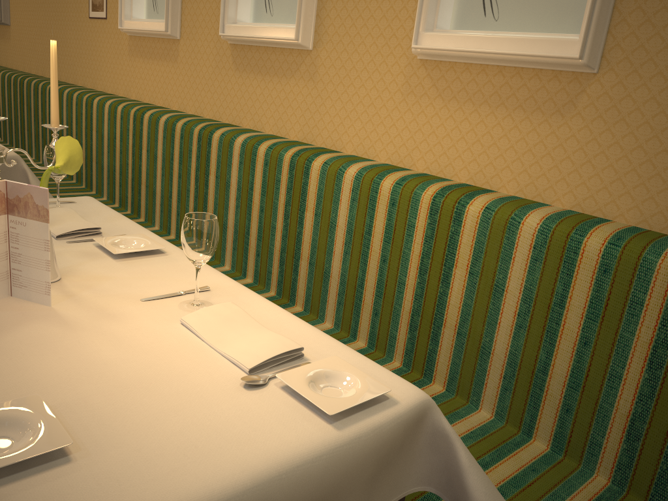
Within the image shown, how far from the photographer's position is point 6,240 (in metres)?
1.30

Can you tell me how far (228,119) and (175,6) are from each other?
790mm

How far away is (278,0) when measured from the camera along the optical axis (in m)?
2.78

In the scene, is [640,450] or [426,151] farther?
[426,151]

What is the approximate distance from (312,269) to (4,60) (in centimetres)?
518

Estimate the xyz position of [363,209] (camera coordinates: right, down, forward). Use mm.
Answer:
(111, -155, 2168)

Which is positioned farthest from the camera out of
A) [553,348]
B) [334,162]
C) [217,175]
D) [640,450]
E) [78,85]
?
[78,85]

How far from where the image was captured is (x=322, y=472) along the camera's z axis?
3.08 feet

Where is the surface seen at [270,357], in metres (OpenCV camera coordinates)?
(-0.13, 0.21, 1.16)

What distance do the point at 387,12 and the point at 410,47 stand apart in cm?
18

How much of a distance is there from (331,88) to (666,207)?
141cm

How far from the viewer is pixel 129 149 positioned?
11.7ft

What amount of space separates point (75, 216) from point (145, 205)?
5.22ft

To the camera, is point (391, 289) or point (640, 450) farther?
point (391, 289)

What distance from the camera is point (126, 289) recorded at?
146cm

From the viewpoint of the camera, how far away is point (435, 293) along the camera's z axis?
196 centimetres

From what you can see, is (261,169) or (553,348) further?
(261,169)

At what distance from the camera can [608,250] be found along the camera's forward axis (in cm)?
153

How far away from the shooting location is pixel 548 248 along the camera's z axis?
1652 mm

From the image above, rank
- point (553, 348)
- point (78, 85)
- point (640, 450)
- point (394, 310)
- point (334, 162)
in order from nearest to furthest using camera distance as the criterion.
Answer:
point (640, 450) < point (553, 348) < point (394, 310) < point (334, 162) < point (78, 85)

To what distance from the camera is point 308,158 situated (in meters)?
2.39

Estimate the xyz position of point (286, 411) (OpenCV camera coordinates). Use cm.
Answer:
(-8, 28, 102)

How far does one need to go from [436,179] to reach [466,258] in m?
0.34
